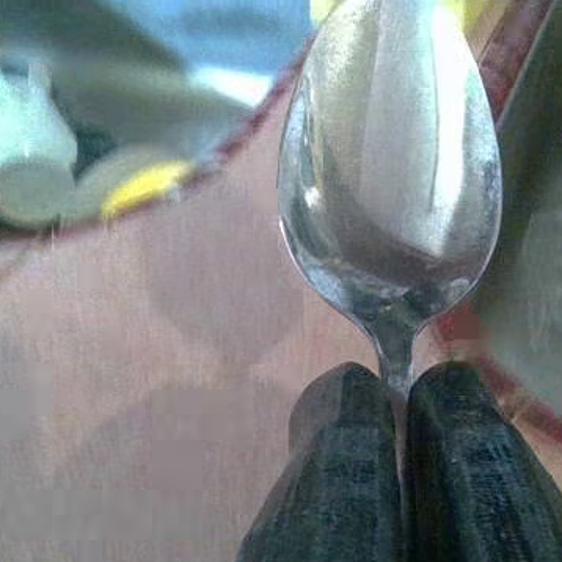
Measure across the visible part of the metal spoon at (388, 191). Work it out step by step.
Real size ~ 4.1 cm
Edges: (278, 191), (501, 191)
Size in pixels = 501 - 278 = 223 px
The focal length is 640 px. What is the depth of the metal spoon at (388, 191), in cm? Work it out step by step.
Distance from the camera = focal length * real size / size in pixels = 640 * 4.1 / 223 = 11.8 cm
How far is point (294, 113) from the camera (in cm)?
11.5
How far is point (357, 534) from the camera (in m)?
0.059
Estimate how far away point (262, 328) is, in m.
0.169
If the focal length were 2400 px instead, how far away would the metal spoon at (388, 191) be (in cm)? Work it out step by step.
Distance from the camera = focal length * real size / size in pixels = 2400 * 4.1 / 223 = 44.1 cm
